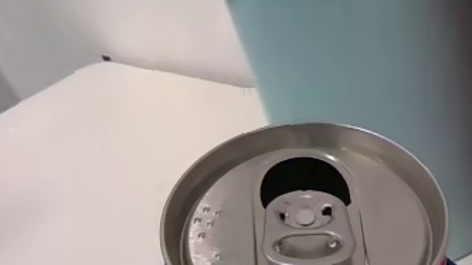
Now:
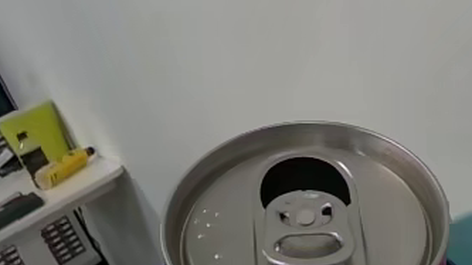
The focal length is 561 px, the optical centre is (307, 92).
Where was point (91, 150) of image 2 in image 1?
out of view
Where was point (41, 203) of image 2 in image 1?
out of view
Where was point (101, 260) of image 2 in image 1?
out of view
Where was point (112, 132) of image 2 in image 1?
out of view
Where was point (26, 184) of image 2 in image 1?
out of view
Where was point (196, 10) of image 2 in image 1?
out of view
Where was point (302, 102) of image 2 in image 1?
out of view
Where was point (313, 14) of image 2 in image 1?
out of view
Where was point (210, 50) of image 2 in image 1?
out of view
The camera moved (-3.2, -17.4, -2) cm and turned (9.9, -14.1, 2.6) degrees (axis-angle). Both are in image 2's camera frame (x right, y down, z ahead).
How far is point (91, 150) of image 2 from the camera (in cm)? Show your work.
Same point in image 1: out of view, so can't triangulate
Depth: about 176.3 cm
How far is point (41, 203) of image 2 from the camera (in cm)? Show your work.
Same point in image 1: out of view, so can't triangulate
Depth: about 151.8 cm
